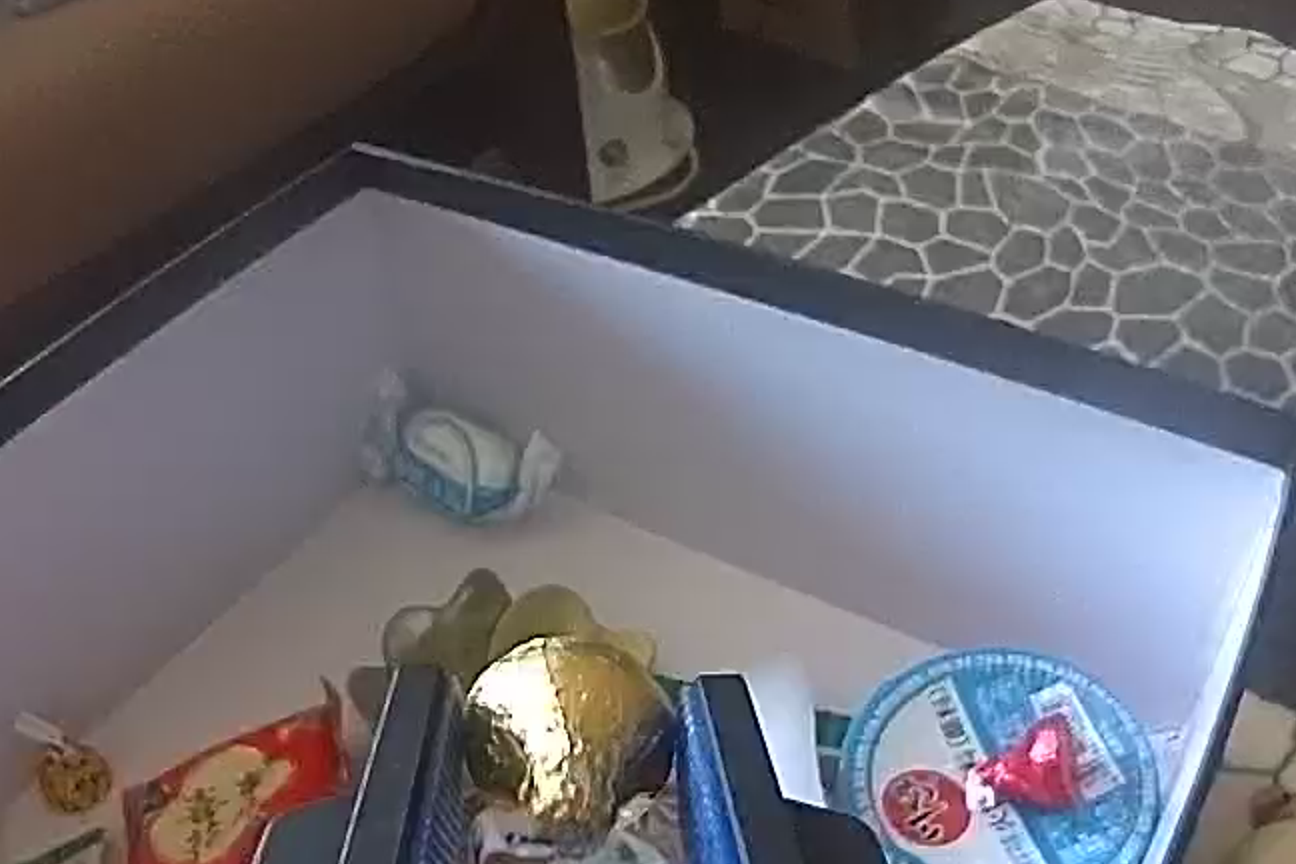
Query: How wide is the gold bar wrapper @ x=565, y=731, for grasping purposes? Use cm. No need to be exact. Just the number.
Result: 2
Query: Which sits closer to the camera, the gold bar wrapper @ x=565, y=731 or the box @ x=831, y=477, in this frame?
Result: gold bar wrapper
